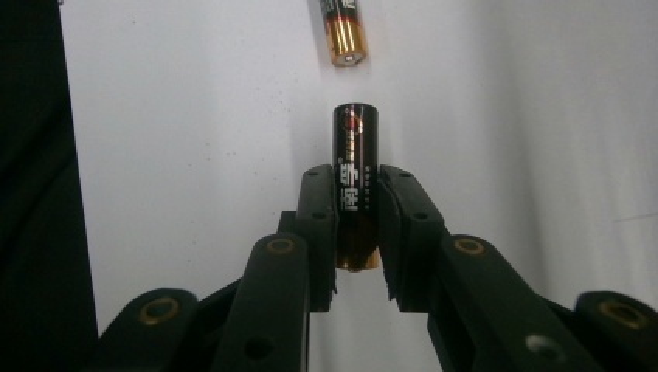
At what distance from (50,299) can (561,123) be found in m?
0.275

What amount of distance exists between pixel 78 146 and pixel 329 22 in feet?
0.362

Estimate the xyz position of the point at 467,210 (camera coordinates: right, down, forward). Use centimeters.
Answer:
(5.6, 1.0, 13.5)

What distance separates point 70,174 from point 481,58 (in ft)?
0.750

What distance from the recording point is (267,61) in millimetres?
136

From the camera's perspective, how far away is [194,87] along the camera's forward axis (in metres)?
0.135

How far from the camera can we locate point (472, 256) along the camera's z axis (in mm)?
68

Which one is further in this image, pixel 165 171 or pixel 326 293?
pixel 165 171

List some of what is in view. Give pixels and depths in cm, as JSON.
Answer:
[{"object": "battery", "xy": [343, 30], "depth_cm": 12.6}]

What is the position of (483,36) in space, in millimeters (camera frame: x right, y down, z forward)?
(64, -62, 139)

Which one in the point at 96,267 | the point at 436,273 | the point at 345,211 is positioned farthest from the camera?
the point at 96,267

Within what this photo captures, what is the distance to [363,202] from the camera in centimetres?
9.9

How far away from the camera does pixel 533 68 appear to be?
0.454ft

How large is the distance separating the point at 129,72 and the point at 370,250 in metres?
0.119

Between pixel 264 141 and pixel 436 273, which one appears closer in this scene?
pixel 436 273

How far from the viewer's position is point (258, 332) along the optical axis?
0.166ft

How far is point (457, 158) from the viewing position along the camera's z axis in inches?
5.35

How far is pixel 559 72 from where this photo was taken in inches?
5.45
